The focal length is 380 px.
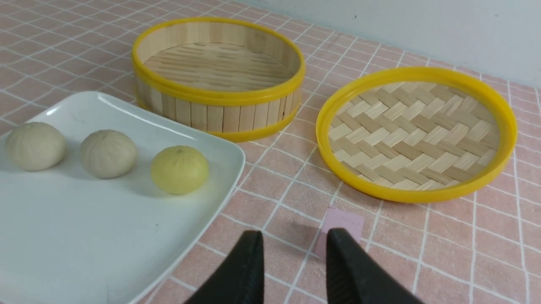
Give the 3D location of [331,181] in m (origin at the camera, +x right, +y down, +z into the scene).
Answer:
(0.061, 0.025, 0.434)

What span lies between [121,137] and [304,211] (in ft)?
0.653

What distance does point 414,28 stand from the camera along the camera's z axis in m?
0.728

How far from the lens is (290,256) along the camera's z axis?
351 millimetres

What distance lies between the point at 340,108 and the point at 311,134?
6.1 cm

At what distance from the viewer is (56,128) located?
0.433m

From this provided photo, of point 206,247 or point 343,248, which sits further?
point 206,247

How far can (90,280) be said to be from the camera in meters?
0.306

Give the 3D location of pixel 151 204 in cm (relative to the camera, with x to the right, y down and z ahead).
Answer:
(-12.3, 4.4, 37.2)

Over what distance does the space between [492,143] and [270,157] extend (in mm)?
248

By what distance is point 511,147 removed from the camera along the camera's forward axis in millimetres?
405

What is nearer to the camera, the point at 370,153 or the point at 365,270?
the point at 365,270

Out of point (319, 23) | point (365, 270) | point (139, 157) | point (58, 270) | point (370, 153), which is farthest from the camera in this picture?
point (319, 23)

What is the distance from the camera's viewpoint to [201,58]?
0.567 meters

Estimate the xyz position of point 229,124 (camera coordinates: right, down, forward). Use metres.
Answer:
(-0.058, -0.041, 0.450)

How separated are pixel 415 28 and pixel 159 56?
1.551 ft

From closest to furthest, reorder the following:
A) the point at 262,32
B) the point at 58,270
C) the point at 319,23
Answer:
the point at 58,270 < the point at 262,32 < the point at 319,23

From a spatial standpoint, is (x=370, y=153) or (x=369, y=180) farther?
(x=370, y=153)

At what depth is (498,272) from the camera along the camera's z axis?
36.2 centimetres

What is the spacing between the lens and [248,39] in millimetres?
599

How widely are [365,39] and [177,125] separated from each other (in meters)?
0.471

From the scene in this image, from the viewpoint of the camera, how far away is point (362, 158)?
46.0cm

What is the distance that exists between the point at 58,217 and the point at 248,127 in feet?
0.715
